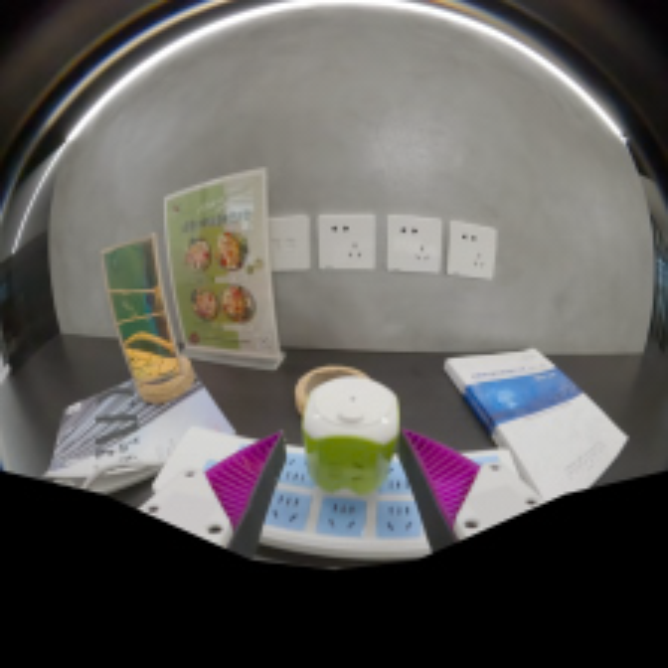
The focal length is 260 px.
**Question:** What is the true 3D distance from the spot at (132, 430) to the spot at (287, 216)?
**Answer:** 38.9 cm

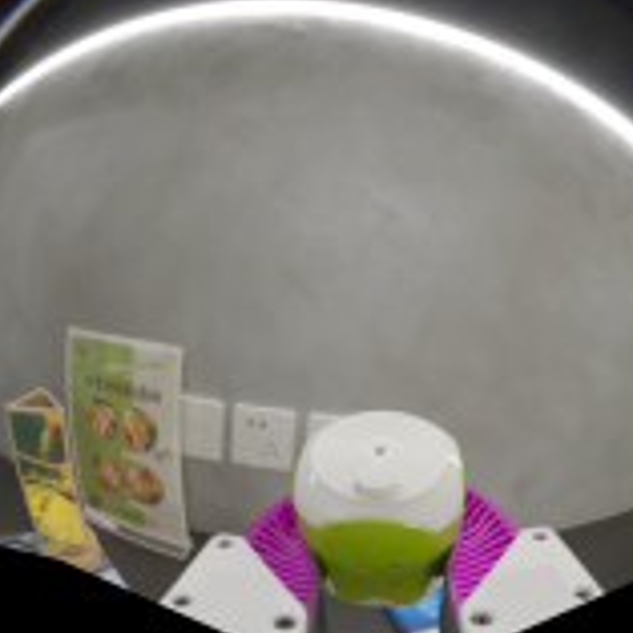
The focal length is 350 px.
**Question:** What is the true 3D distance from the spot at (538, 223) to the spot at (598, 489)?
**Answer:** 56.3 cm

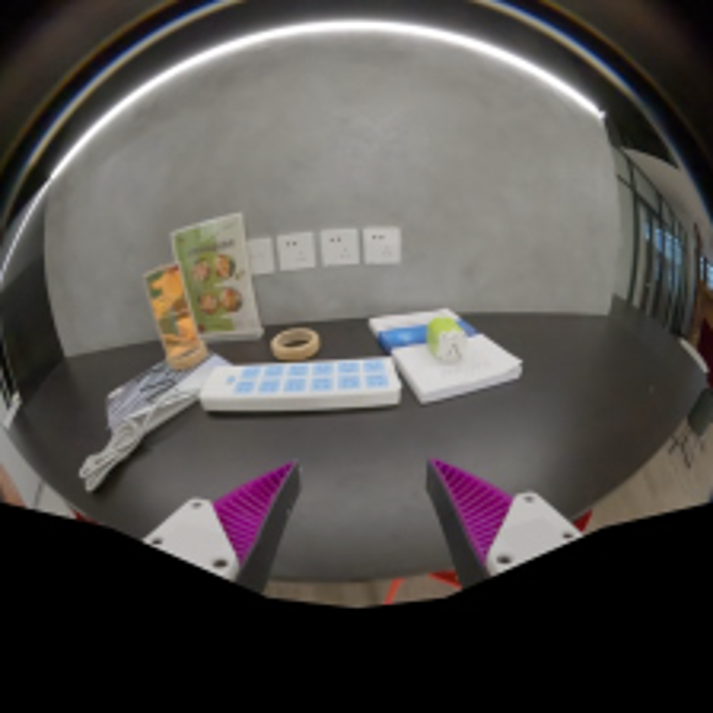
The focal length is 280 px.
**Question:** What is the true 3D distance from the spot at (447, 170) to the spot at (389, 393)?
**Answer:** 55.1 cm

